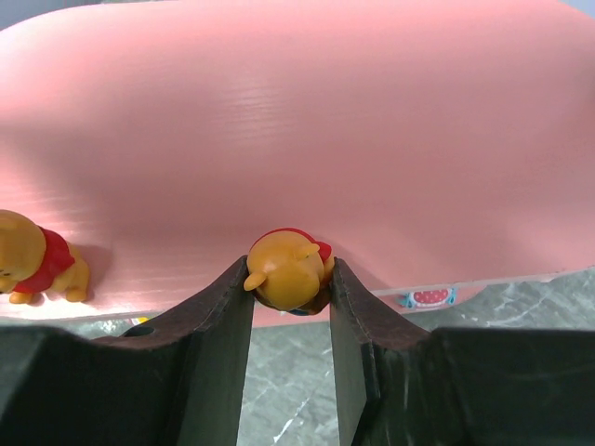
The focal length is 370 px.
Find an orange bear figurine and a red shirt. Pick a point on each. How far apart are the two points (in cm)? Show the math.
Orange bear figurine: pixel (290, 265), depth ~ 11.0 cm
Red shirt: pixel (57, 260), depth ~ 13.8 cm
Offset in the image plane ~ 9.0 cm
Depth offset = 13.8 - 11.0 = 2.8 cm
Total distance = sqrt(offset in the image plane**2 + depth offset**2) = sqrt(9.0**2 + 2.8**2) = 9.4 cm
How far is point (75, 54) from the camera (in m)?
0.198
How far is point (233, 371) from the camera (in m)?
0.105
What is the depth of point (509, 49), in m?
0.205
